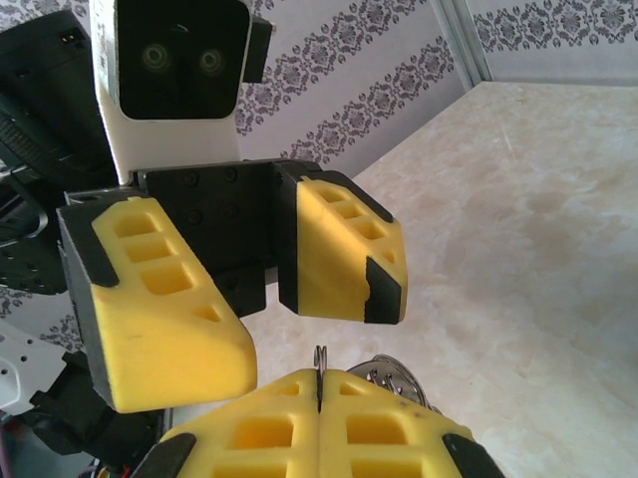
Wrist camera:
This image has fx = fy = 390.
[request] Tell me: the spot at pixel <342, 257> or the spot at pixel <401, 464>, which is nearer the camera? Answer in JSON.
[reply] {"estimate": "spot at pixel <401, 464>"}
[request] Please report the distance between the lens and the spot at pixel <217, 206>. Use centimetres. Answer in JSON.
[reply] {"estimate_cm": 15.4}
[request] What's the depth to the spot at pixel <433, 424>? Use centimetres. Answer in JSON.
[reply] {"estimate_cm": 6.6}
